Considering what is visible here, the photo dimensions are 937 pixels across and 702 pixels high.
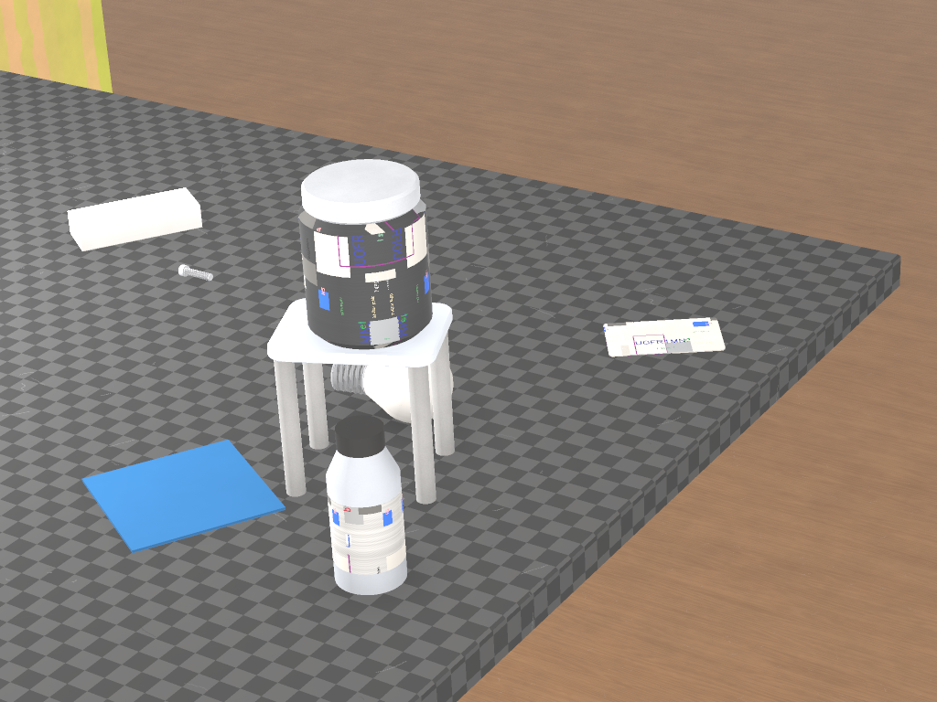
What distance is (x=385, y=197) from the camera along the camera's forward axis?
142.9 cm

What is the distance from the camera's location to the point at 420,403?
147.5 cm

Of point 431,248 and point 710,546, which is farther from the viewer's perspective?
point 710,546

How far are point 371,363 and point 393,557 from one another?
133 mm

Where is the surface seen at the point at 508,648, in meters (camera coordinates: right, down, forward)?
(0.024, 0.182, 1.400)

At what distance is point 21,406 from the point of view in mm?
1660

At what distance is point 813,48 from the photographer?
14.213 feet

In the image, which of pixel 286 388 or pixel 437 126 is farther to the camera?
pixel 437 126

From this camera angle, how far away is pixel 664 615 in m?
2.654

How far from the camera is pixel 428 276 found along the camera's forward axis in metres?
1.478

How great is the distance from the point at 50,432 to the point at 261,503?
7.68 inches

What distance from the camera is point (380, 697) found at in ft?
4.325

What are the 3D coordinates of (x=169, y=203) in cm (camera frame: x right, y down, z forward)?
(-25.1, -12.4, 192.7)

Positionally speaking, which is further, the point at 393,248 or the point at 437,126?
the point at 437,126

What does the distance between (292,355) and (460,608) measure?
0.669 feet

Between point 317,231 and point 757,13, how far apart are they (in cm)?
321.8

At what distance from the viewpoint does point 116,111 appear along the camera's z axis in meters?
2.190
